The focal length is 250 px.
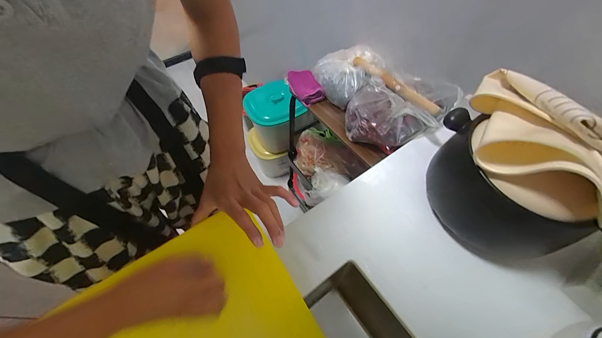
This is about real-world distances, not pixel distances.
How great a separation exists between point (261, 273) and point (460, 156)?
37.7cm

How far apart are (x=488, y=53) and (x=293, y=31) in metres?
0.837

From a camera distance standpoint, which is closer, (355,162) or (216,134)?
(216,134)

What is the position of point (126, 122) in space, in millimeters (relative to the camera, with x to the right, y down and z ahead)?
(-231, -62, 335)

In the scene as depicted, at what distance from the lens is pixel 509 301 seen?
0.422 m

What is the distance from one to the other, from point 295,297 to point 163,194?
30.2 cm

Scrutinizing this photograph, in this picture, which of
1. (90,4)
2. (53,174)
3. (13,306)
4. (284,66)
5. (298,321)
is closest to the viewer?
(90,4)

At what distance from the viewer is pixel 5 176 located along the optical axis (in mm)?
282

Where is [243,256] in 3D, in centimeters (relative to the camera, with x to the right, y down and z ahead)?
(-8.8, 13.4, 38.8)

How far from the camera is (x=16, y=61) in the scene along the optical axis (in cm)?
15.9

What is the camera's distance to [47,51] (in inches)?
6.64

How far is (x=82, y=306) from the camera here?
25.6 cm

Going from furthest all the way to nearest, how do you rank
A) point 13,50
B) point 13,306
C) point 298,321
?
1. point 13,306
2. point 298,321
3. point 13,50

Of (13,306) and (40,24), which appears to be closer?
(40,24)

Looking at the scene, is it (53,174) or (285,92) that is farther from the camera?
(285,92)

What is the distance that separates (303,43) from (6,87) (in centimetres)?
105.6

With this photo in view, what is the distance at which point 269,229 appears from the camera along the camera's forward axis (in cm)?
28.7

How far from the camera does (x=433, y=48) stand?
2.037ft

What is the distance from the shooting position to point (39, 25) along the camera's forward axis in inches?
6.07

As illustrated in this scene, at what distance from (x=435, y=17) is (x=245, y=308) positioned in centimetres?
75.8

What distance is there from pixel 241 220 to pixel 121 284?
0.477 feet

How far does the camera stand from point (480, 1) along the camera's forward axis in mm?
492

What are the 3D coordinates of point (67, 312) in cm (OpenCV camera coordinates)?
(-22.8, 14.1, 24.7)
